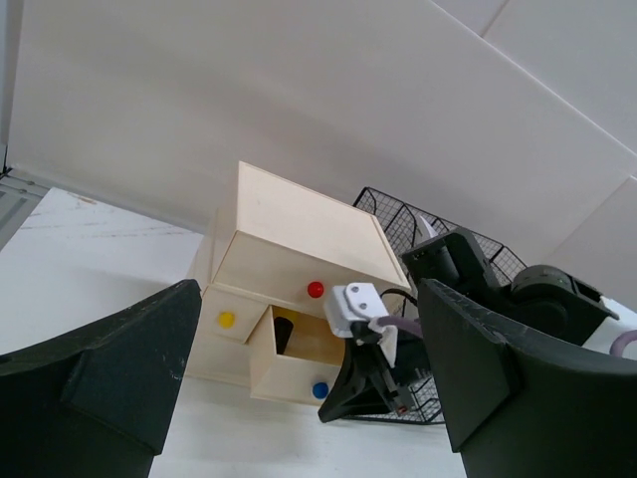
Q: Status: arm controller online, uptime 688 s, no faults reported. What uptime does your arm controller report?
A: My arm controller reports an uptime of 688 s.
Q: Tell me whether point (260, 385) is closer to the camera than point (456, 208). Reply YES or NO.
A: YES.
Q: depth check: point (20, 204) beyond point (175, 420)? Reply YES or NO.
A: YES.
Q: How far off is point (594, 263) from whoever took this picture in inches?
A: 35.6 inches.
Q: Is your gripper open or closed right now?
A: My gripper is open.
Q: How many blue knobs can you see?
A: Just one.
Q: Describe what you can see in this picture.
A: Between my dark gripper fingers, a small cream-colored set of drawers with colored knobs sits on a white surface, with another robot gripper and a black wire basket beside it.
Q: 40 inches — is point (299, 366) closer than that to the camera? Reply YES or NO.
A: YES.
